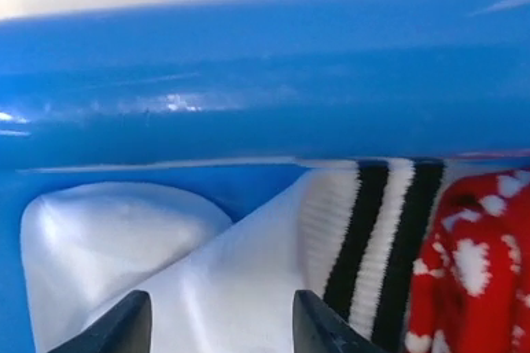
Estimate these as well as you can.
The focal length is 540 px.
the sock seen at (x=95, y=239) left or right of hand: left
TCP to the sock seen at (x=95, y=239) along tool axis: 34 mm
